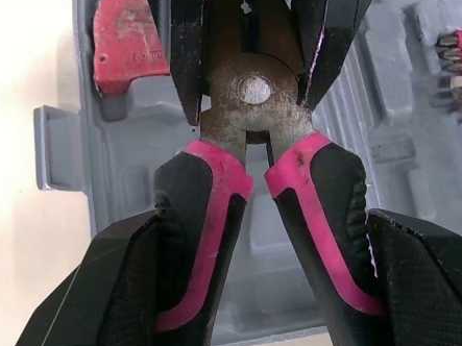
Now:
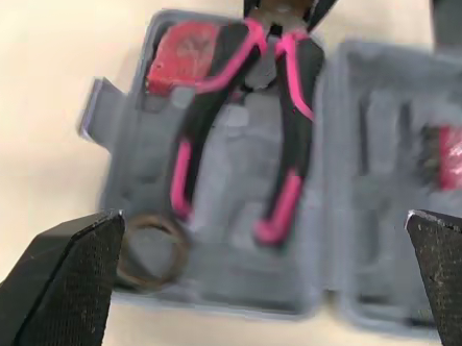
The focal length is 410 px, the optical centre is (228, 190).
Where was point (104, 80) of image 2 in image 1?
[46, 109]
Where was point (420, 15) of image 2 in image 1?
out of view
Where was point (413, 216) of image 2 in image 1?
on the gripper
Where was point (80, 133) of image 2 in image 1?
[42, 187]
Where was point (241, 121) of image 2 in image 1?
hidden
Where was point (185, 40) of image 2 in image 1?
[122, 12]
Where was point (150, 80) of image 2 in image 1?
[99, 81]
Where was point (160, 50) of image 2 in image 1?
[97, 36]
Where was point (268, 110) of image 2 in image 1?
hidden
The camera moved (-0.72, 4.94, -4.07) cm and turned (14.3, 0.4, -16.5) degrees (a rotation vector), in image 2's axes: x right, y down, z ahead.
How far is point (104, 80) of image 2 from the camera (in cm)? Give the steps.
Same point in image 1: (46, 109)
Lens distortion: small
Without the rotation = (46, 109) rotated by (-14.3, -0.4, 16.5) degrees = (64, 164)
Disparity in y = 164 - 80 = 84 px
Pixels from centre = 164 - 190 = -26 px
Depth = (focal length * move down - pixels from centre * move ahead) / disparity = (410 * 4.94 - (-26) * (-4.07)) / 84 = (2025.4 - 105.82) / 84 = 1919.58 / 84 = 22.9 cm
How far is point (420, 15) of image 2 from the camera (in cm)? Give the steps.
Same point in image 1: out of view, so can't triangulate
Depth by eye ~ 33.3 cm
